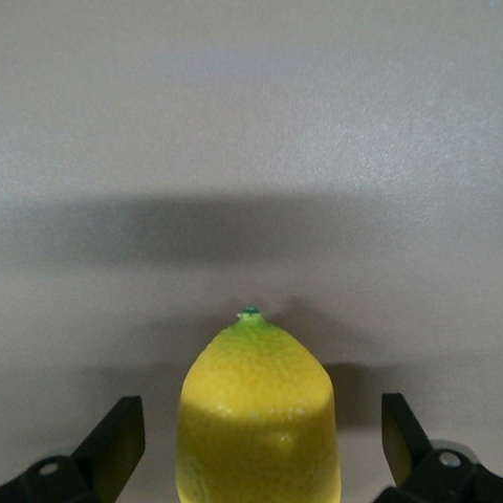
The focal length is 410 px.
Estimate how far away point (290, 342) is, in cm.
15.0
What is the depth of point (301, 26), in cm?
15.4
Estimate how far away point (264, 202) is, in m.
0.165
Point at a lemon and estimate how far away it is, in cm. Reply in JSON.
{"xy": [257, 435], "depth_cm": 12.3}
